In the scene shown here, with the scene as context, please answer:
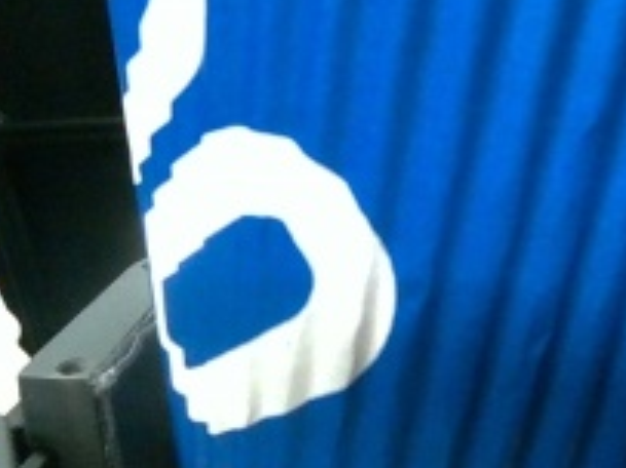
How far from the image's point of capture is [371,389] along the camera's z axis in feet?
0.188

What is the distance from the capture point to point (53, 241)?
145.9cm

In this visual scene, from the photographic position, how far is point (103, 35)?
1.285 metres

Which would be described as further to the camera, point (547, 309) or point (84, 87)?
point (84, 87)

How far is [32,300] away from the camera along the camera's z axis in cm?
146.8

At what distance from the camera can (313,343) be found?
0.190 ft

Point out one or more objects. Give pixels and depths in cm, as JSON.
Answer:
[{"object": "cup", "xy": [470, 232], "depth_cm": 5.2}]

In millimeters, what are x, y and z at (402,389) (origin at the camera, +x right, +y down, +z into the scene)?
(8, 13, 56)

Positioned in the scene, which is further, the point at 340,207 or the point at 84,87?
the point at 84,87

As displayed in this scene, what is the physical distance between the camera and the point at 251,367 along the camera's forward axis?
62 millimetres

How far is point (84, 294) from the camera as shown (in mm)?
1489

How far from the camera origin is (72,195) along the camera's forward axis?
4.648 ft

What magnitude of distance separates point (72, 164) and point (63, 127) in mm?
74

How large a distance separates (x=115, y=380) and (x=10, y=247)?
1.463 metres

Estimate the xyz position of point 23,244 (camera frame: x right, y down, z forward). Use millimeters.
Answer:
(-577, 23, 1447)

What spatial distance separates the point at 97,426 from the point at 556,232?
0.165 feet

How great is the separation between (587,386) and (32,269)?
153.5cm
